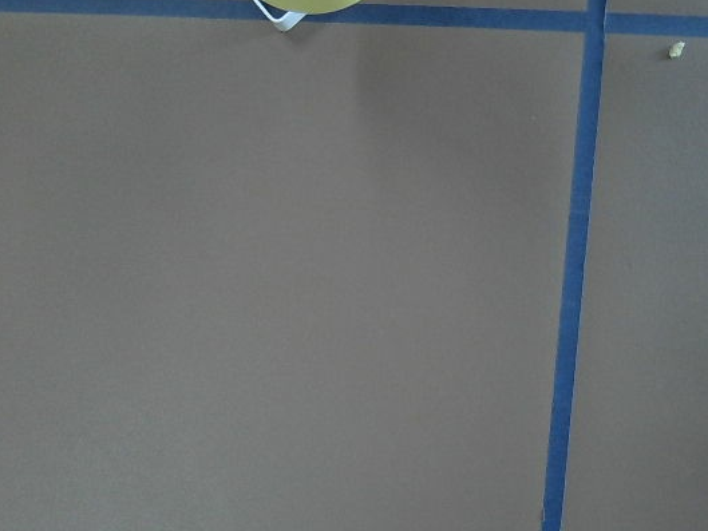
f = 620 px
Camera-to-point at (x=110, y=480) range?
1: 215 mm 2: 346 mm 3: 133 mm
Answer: 2
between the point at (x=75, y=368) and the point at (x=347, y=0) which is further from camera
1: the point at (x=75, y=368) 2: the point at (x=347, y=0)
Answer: 1
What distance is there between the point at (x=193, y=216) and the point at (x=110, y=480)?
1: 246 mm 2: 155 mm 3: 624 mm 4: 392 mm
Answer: 2
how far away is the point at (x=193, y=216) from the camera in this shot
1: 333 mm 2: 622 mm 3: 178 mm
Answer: 1
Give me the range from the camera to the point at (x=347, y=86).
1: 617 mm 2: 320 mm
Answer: 2
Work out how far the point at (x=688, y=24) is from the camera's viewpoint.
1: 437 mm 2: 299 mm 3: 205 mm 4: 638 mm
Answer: 2
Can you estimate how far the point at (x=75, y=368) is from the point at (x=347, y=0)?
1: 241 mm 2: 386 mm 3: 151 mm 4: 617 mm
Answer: 1
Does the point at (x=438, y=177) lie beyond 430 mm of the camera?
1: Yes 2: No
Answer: 2
